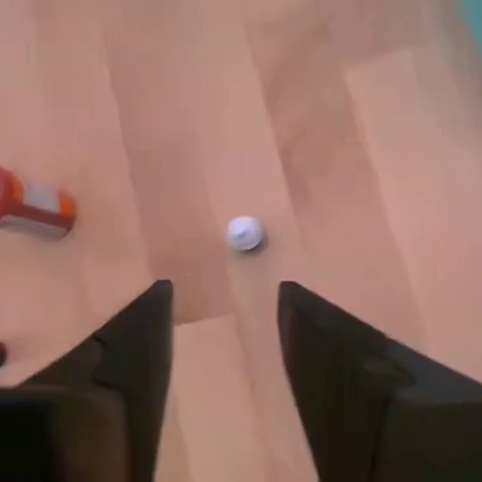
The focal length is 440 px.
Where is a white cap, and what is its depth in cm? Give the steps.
Position in the image: (245, 226)
Endpoints: (226, 233), (263, 233)
Size in the image = 263 - 226 = 37 px
Actual size ≈ 1.8 cm
Distance = focal length * actual size / size in the image = 440 * 1.8 / 37 = 21.4 cm
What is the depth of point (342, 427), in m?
0.073
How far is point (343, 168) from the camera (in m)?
0.247
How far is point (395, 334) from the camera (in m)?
0.230
